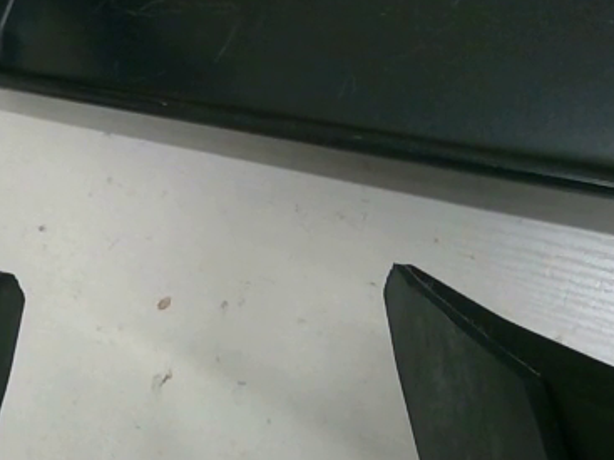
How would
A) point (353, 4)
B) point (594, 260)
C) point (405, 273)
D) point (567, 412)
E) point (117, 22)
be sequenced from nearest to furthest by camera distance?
point (567, 412)
point (405, 273)
point (594, 260)
point (353, 4)
point (117, 22)

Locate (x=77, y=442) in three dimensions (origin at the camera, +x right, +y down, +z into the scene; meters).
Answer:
(-0.085, 0.079, 0.240)

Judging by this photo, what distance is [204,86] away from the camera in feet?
0.840

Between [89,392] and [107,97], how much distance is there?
11.3 cm

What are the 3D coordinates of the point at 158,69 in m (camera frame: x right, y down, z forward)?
(-0.062, -0.067, 0.266)

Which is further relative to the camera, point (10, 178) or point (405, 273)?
point (10, 178)

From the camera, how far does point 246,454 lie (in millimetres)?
219

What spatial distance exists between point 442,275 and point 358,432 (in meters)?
0.055

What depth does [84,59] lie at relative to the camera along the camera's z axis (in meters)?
0.281

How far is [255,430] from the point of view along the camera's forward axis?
0.722 feet

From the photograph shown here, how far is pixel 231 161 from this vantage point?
24.6 cm

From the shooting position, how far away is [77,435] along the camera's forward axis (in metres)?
0.240

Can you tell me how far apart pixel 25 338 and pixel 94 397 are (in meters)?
0.042

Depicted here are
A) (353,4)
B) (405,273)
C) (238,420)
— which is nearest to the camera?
(405,273)

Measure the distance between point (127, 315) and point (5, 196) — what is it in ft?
0.288

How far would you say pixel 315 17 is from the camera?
0.248 meters

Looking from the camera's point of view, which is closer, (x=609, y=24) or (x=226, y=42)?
(x=609, y=24)

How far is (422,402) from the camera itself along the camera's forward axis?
12.8 centimetres

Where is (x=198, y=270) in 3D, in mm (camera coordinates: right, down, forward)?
(-40, 15, 241)

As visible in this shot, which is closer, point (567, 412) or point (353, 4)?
point (567, 412)

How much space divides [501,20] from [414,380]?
5.57 inches

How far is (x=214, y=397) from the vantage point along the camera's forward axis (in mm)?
227

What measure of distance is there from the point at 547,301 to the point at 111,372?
15.2cm
